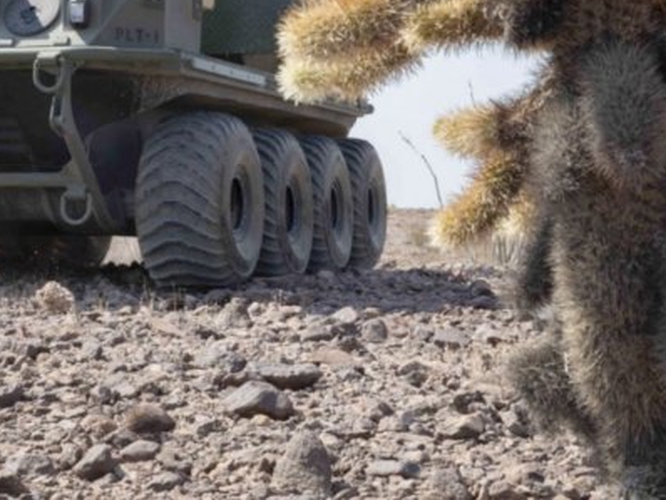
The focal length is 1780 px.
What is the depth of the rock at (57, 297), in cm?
896.1
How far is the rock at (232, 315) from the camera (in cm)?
847.7
